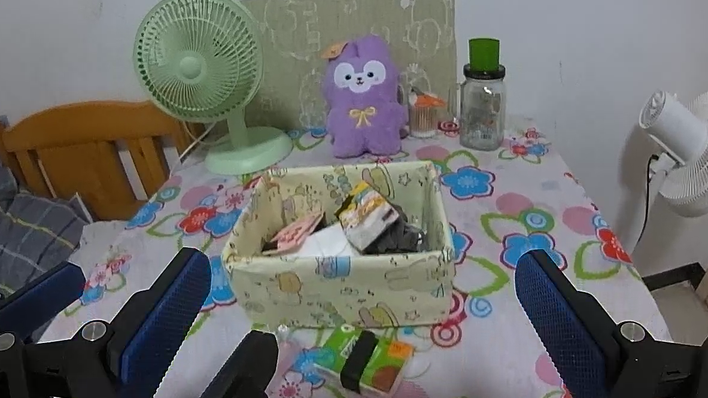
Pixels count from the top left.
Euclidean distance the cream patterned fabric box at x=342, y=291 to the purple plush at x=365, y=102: 38 centimeters
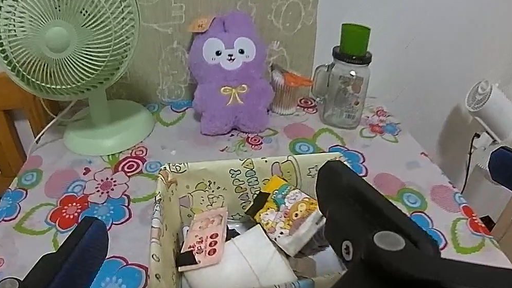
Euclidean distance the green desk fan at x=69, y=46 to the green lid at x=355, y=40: 43 centimeters
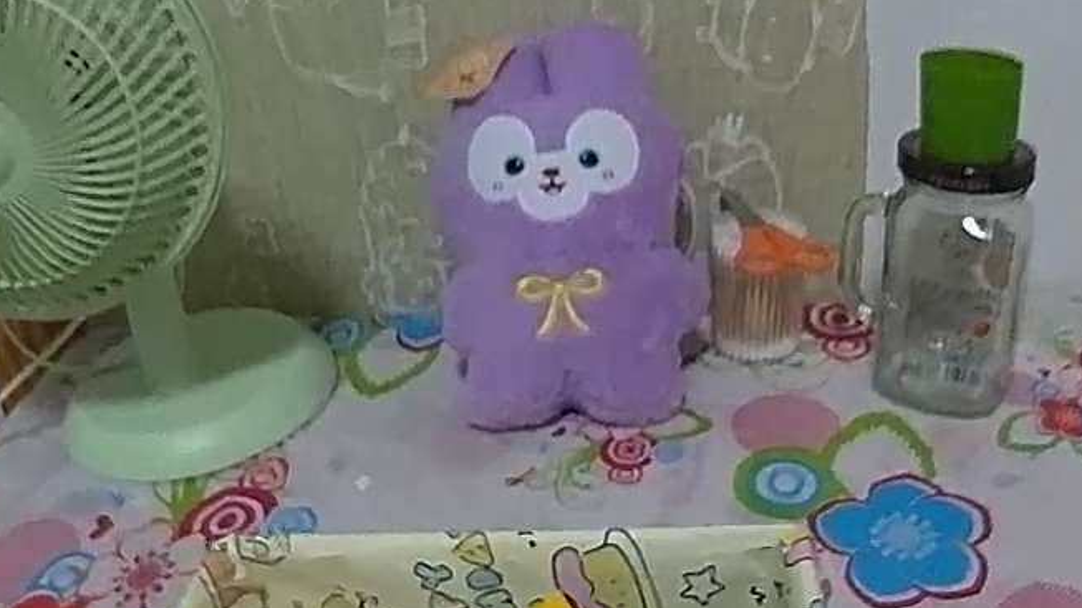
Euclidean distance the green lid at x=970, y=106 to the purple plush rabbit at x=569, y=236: 21 centimeters
